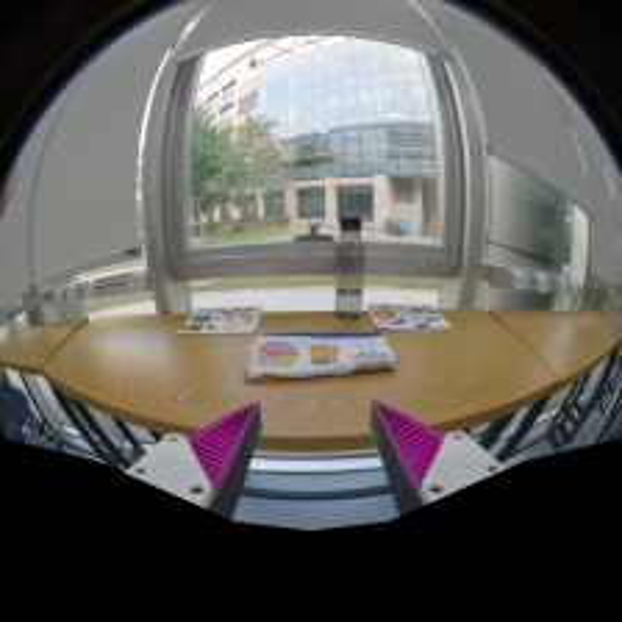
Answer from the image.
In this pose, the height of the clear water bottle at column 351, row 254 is 235 millimeters.
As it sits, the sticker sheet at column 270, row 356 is 21 millimeters tall.
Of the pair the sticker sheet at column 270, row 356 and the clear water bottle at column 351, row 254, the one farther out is the clear water bottle.
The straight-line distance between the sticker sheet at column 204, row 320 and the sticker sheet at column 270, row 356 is 287 millimeters.
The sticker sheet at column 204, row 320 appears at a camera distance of 615 millimeters.
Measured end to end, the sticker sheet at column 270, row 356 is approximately 266 millimeters.
